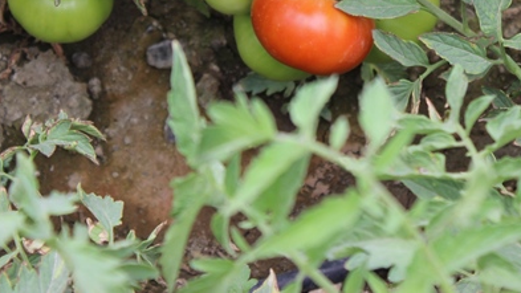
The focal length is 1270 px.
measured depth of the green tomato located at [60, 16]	89 centimetres
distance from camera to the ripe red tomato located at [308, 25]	83 centimetres
